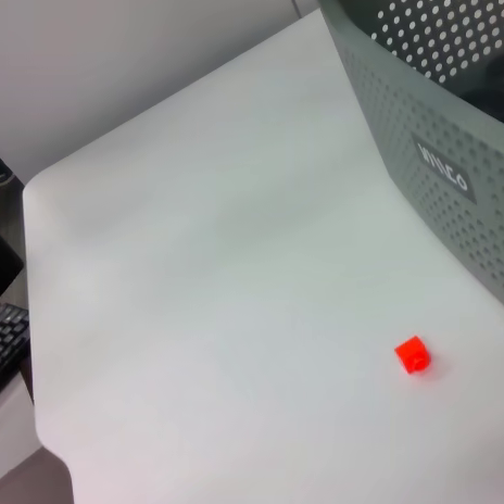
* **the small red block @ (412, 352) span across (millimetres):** 15
